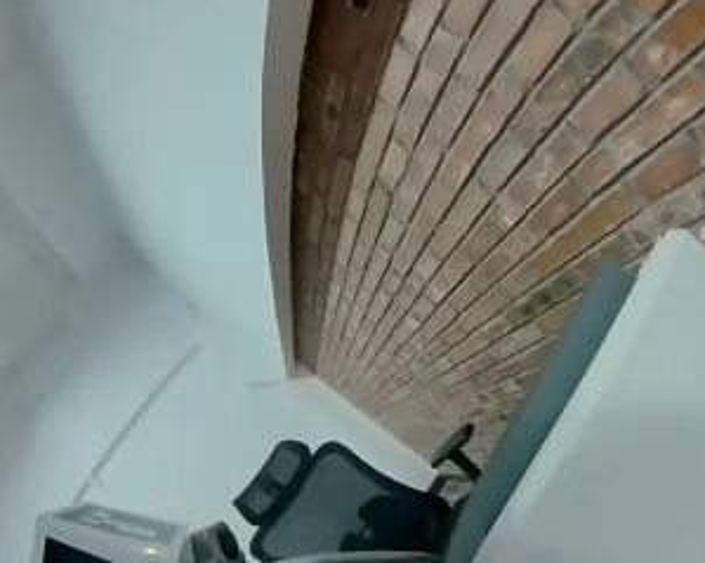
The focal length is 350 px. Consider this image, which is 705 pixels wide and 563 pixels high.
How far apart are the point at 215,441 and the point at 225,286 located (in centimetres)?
130.8

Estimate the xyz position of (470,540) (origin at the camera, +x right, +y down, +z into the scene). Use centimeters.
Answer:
(3.6, 8.5, 9.3)

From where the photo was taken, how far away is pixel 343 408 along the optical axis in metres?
2.48

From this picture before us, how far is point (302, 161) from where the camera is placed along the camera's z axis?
958 mm

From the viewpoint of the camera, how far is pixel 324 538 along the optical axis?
3.342ft

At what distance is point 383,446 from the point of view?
7.843 feet

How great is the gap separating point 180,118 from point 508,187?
819 mm

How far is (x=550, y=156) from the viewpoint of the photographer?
500 millimetres

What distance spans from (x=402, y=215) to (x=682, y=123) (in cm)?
57.8

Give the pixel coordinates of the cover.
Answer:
[534, 406]

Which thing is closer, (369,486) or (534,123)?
(534,123)

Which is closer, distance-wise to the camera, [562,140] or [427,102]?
[562,140]

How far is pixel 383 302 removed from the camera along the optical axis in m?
1.15

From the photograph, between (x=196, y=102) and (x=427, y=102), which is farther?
(x=196, y=102)

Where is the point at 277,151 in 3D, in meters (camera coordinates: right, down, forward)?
(-0.167, -0.282, 0.821)

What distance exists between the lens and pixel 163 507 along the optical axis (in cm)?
220.5

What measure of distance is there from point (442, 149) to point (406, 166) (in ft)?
0.33

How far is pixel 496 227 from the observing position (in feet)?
2.16
